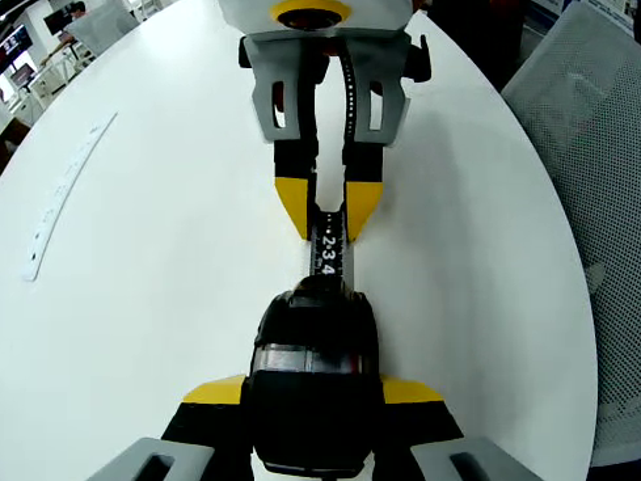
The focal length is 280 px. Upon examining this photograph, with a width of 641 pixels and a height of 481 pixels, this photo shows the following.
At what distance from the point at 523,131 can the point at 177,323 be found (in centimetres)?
37.5

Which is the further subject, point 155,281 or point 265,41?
point 155,281

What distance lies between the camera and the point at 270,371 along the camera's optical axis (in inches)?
3.26

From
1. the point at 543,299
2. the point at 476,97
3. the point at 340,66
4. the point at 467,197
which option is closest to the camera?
the point at 543,299

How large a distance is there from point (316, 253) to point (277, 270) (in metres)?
0.03

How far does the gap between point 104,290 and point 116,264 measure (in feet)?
0.09

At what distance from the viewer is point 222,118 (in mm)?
284

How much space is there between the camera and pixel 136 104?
0.37 m

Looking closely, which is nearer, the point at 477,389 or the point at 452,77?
the point at 477,389

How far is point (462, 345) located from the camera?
0.486ft

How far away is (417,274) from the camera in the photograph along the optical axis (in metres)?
0.17

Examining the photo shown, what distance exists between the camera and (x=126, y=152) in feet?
0.97

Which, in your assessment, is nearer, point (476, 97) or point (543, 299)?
point (543, 299)

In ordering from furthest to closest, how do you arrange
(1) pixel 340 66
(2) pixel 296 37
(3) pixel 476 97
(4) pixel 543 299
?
(1) pixel 340 66 > (3) pixel 476 97 > (4) pixel 543 299 > (2) pixel 296 37

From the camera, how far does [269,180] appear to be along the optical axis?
0.743ft

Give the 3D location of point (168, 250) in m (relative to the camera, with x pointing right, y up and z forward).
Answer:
(-0.128, -0.009, 0.209)

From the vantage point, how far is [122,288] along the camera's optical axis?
19.8 centimetres

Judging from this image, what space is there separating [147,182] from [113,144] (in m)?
0.16

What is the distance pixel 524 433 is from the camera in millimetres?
110

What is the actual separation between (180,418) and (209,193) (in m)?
0.20

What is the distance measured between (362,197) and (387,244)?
0.135 ft

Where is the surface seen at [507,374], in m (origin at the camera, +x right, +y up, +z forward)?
(0.120, -0.086, 0.133)

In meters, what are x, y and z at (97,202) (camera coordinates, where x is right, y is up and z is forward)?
(-0.278, 0.047, 0.261)
